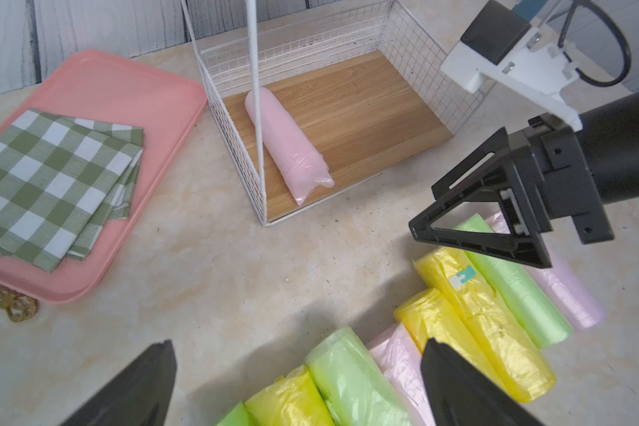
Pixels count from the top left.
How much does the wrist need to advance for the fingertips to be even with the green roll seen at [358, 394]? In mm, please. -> Approximately 63 millimetres.
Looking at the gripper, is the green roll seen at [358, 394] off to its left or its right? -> Right!
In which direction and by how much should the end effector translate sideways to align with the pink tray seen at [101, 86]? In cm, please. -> That's 26.8 centimetres left.
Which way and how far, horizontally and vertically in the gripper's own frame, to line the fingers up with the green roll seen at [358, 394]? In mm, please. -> The gripper should go 52 millimetres right and 137 millimetres down.
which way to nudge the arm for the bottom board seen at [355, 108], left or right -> Going by the photo, right.
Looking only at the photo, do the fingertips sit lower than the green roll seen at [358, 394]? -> No.
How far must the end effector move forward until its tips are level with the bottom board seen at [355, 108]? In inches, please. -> 13.5 inches from the fingertips.
